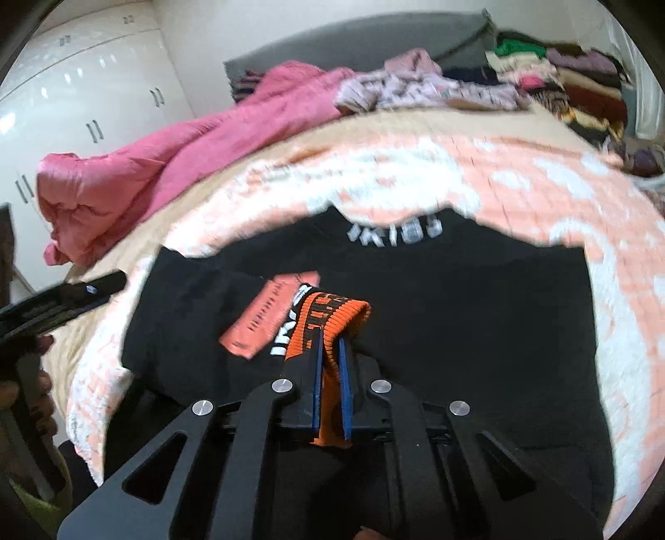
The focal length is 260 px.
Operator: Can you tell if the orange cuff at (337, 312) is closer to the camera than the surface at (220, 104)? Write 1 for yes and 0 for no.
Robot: 1
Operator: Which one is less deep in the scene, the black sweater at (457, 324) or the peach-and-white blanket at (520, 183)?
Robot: the black sweater
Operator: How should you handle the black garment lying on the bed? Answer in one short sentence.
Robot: Hold the fabric firmly but move it slowly so it doesn't bunch up or stretch.
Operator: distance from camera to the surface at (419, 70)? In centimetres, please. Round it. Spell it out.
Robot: one hundred five centimetres
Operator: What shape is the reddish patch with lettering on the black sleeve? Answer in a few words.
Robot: A long, narrow rectangle
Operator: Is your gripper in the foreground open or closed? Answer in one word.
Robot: Closed
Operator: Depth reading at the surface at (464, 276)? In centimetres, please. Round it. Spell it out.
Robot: eighteen centimetres
